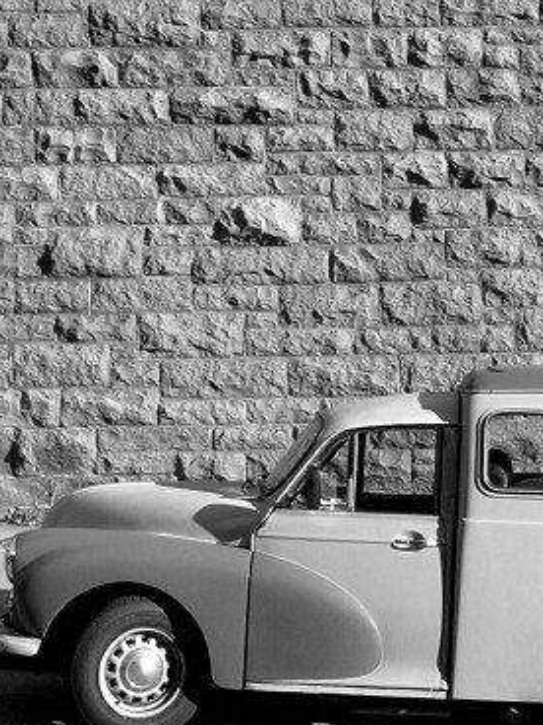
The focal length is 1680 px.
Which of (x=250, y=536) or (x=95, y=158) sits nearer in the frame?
(x=250, y=536)

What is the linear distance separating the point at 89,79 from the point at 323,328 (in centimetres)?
232

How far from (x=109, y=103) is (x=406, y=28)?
208 centimetres

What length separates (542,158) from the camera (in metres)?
11.2

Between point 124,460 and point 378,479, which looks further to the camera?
point 124,460

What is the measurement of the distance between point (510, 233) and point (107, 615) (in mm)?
5148

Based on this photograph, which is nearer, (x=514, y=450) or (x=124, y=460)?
(x=514, y=450)

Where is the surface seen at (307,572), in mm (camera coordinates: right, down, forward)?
(151, 854, 6965)

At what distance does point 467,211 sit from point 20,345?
3.16m

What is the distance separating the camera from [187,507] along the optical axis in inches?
293

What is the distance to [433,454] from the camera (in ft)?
23.5

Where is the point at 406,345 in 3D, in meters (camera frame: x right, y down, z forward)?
(0.91, -0.11, 11.30)

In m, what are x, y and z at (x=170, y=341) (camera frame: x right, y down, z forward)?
(-0.68, -0.14, 11.41)

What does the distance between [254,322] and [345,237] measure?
84 cm

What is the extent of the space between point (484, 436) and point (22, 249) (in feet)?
17.1

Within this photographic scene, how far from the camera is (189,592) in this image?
699 centimetres

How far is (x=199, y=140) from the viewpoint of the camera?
1136cm

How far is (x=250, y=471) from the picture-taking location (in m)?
11.4

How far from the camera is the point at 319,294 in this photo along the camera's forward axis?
11.3 meters

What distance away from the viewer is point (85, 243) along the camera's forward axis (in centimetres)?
1142

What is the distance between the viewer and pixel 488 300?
11.2 metres
